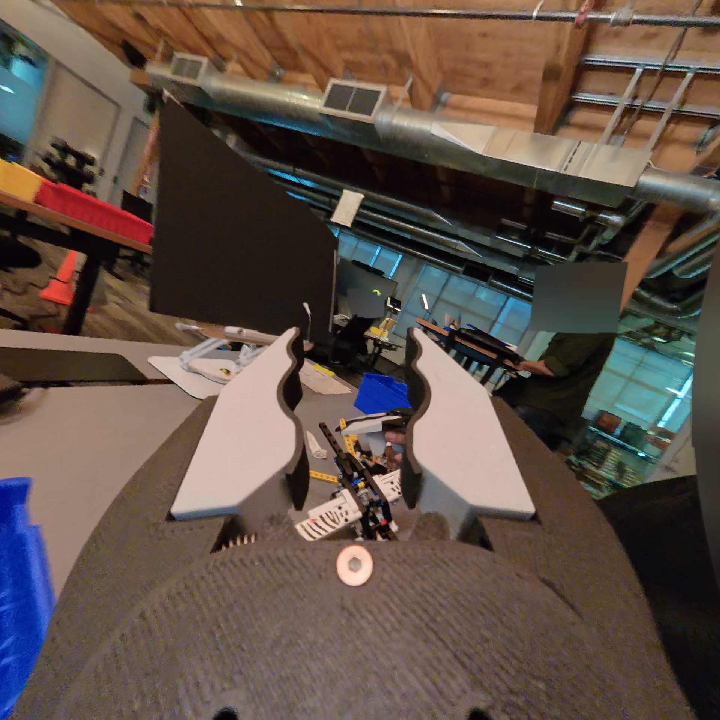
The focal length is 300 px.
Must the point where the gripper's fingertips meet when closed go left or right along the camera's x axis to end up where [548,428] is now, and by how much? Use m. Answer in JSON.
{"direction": "right", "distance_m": 1.243}

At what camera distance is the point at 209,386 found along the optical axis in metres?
0.581

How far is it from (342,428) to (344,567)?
0.436 metres

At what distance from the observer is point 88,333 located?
2013 millimetres

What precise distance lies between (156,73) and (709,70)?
609.7 centimetres

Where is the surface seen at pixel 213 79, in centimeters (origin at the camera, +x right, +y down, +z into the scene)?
(-187.1, -357.2, 384.9)

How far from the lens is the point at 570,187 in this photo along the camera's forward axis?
2479mm

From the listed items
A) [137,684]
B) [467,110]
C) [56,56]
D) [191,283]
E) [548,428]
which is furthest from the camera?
[56,56]

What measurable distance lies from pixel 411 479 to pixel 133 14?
7214 mm

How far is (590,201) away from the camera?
8.294ft

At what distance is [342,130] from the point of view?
3.267 m

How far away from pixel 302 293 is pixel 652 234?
336.2 centimetres

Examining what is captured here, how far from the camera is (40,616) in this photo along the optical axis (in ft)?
0.383

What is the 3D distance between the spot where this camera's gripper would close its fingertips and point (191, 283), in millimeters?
384

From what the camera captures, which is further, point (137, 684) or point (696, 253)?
point (696, 253)

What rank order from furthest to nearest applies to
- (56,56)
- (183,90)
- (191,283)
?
1. (56,56)
2. (183,90)
3. (191,283)

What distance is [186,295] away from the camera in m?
0.430

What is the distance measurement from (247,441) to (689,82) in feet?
12.486

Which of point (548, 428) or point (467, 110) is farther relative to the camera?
point (467, 110)

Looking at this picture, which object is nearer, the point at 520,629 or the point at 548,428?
the point at 520,629

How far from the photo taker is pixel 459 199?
4789 mm

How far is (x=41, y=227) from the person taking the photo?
127.1 centimetres

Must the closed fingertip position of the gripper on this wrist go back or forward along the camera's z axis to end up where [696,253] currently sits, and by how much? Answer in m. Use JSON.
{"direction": "forward", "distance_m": 2.258}

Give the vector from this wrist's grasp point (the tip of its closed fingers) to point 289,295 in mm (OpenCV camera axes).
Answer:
(-148, -121, 483)

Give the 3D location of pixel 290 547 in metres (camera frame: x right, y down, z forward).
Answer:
(-0.012, 0.033, 0.053)

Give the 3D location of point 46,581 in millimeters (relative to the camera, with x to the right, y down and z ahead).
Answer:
(-132, 93, 127)

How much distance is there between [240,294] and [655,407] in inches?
252.21
